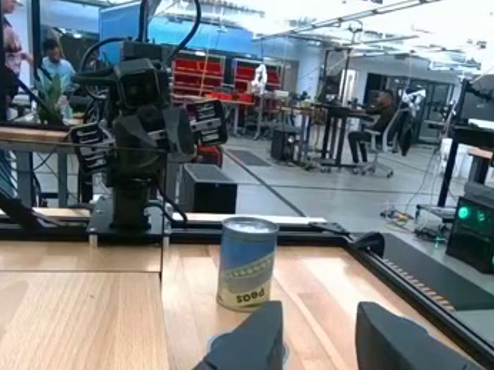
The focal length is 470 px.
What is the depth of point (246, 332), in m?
0.087
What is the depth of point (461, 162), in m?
5.103
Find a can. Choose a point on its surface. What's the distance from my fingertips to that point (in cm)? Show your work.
Where the fingertips would meet: at (320, 329), depth: about 10.9 cm
Can: at (250, 233), depth: about 53.0 cm
Ahead = object depth - fingertip depth = 53.0 - 10.9 = 42.1 cm
Right of the fingertips: about -3.9 cm
Down from the fingertips: about -3.7 cm
Distance = sqrt(ahead^2 + right^2 + down^2) = sqrt(42.1^2 + (-3.9)^2 + (-3.7)^2) = 42.4 cm
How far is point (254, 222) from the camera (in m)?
0.573
